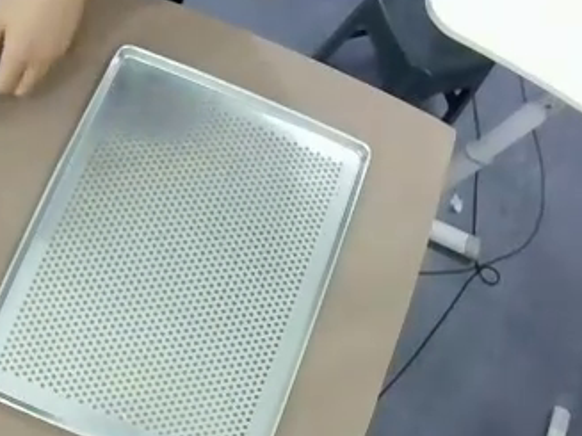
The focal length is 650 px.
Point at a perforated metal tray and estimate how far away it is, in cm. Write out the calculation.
Location: (148, 326)
Edge pixels: (37, 211), (312, 325)
Size in pixels = √((312 - 37)² + (325 - 211)²) = 298 px
True size ≈ 30.6 cm
Depth = focal length · true size / size in pixels = 650 · 30.6 / 298 = 66.7 cm
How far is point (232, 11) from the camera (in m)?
1.693
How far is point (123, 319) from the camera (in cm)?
64.1
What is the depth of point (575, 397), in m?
1.621
